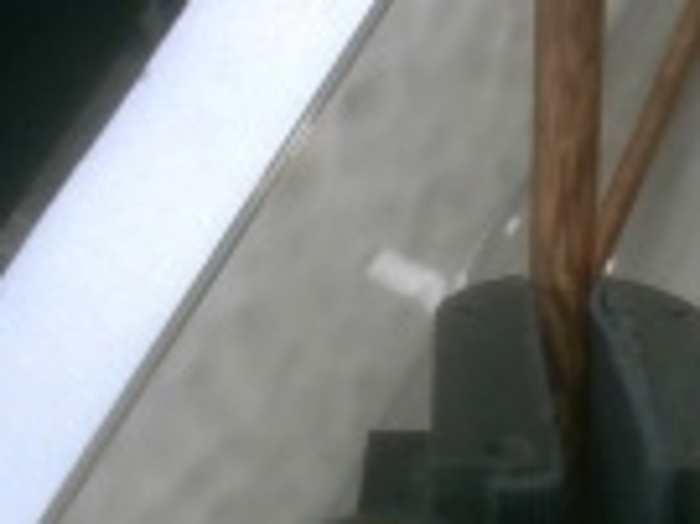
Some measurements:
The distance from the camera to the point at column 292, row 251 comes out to 25 centimetres.
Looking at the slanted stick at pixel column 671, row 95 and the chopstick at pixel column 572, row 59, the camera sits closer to the chopstick.
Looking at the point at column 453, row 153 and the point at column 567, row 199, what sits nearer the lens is the point at column 567, row 199.
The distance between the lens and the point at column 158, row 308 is 34 centimetres.
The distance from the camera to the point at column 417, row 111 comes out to 26 centimetres.
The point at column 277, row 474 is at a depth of 26 centimetres.
